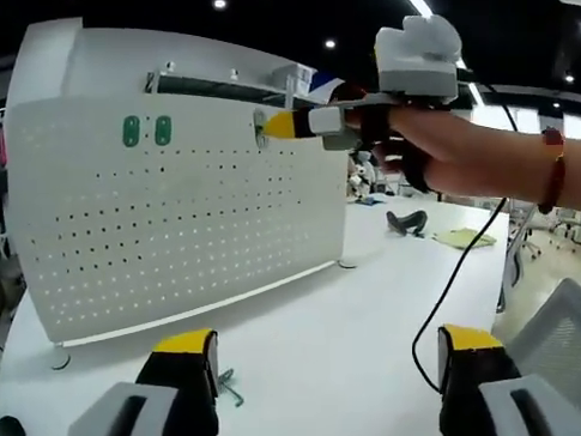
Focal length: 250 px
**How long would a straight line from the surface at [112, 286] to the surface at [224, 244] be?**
about 8.5 in

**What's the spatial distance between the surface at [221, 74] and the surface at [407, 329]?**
about 125.5 in

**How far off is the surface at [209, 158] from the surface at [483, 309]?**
about 23.2 in

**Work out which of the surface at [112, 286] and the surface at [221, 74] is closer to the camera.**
the surface at [112, 286]

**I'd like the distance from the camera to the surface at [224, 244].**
about 17.3 in

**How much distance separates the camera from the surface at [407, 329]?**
about 14.3 in

